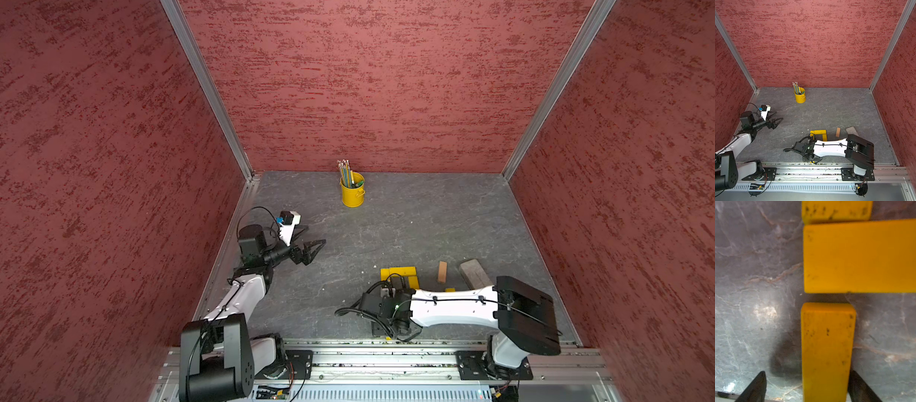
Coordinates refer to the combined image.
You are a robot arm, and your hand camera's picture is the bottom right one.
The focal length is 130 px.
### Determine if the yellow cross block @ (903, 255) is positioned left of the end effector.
No

